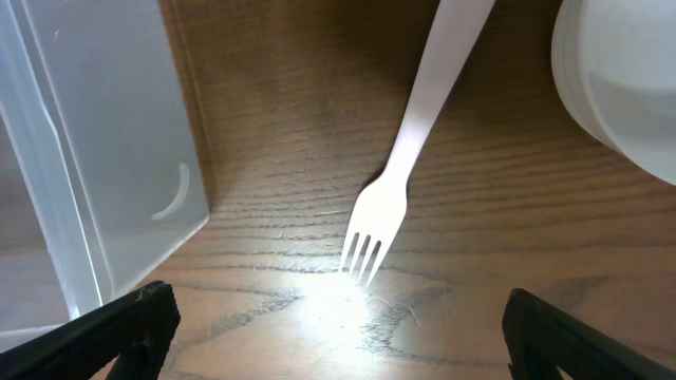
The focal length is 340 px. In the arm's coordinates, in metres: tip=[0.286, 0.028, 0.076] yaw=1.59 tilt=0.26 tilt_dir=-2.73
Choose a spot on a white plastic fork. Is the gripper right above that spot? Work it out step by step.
White plastic fork: at (378, 211)
Where the gripper would land: (352, 223)
Error right in the image: about 0.013 m
Error up in the image: about 0.007 m
Image right, in the arm's axes = (cos(yaw), sin(yaw)) = (cos(1.59), sin(1.59)) = (-0.019, 1.000)
Image up, in the arm's axes = (-sin(yaw), cos(yaw)) = (-1.000, -0.019)
Move = error right * image right + error up * image up = 0.013 * (-0.019, 1.000) + 0.007 * (-1.000, -0.019) = (-0.007, 0.013) m
Goal = tip + move = (0.286, 0.028) + (-0.007, 0.013) = (0.279, 0.041) m
Distance to move = sqrt((-0.007)^2 + 0.013^2) = 0.015 m
Lined up (within 0.02 m)? 0.015 < 0.02, so yes
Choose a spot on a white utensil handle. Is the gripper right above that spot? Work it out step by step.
White utensil handle: at (461, 16)
Where the gripper would land: (352, 223)
Error right in the image: about 0.047 m
Error up in the image: about 0.098 m
Image right, in the arm's axes = (cos(yaw), sin(yaw)) = (cos(1.59), sin(1.59)) = (-0.019, 1.000)
Image up, in the arm's axes = (-sin(yaw), cos(yaw)) = (-1.000, -0.019)
Move = error right * image right + error up * image up = 0.047 * (-0.019, 1.000) + 0.098 * (-1.000, -0.019) = (-0.099, 0.045) m
Goal = tip + move = (0.286, 0.028) + (-0.099, 0.045) = (0.187, 0.073) m
Distance to move = sqrt((-0.099)^2 + 0.045^2) = 0.109 m
Lined up (within 0.02 m)? 0.109 >= 0.02, so no
